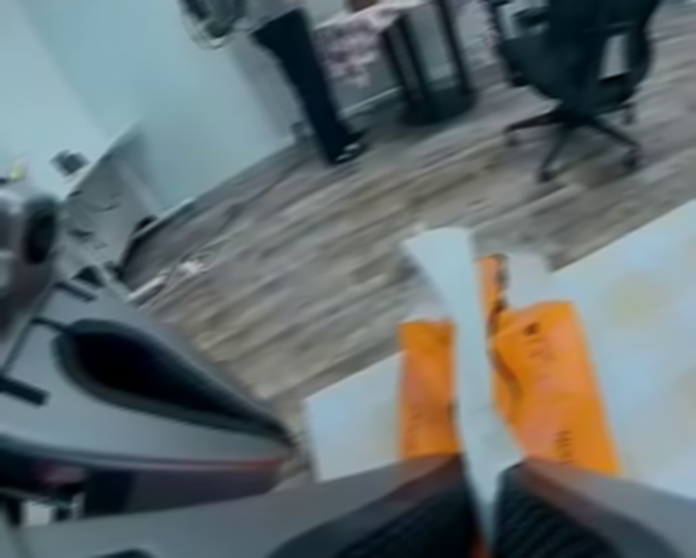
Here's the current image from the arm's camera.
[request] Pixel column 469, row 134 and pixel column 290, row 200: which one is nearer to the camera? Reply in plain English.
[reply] From the camera's viewpoint, the closer of pixel column 469, row 134 and pixel column 290, row 200 is pixel column 469, row 134.
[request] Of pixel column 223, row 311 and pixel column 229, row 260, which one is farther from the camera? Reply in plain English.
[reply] Comparing how far pixel column 229, row 260 and pixel column 223, row 311 are from the camera, the farther is pixel column 229, row 260.
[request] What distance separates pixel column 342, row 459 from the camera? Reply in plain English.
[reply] Pixel column 342, row 459 sits 0.18 m from the camera.
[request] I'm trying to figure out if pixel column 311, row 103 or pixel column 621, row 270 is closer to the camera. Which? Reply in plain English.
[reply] In the depth comparison of pixel column 311, row 103 and pixel column 621, row 270, the closer one is pixel column 621, row 270.
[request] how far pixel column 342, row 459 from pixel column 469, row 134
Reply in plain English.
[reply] Taking depth into account, pixel column 342, row 459 and pixel column 469, row 134 are 1.81 m apart.
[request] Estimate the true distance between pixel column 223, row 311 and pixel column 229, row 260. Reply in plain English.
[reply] The distance separating pixel column 223, row 311 and pixel column 229, row 260 is roughly 0.35 m.
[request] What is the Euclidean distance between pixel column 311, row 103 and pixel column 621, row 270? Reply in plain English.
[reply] A string stretched from pixel column 311, row 103 to pixel column 621, row 270 would measure 1.98 m.
